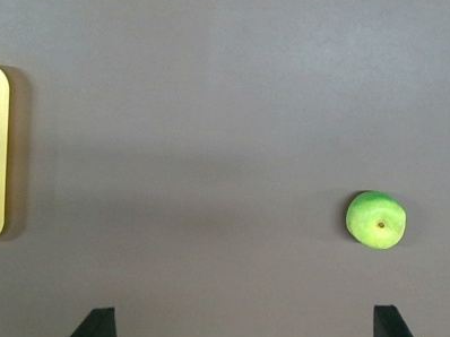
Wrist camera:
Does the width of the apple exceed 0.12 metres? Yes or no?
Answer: No
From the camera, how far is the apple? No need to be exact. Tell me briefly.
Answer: 0.60 metres from the camera.
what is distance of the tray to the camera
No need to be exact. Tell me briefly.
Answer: Somewhere near 0.62 metres.
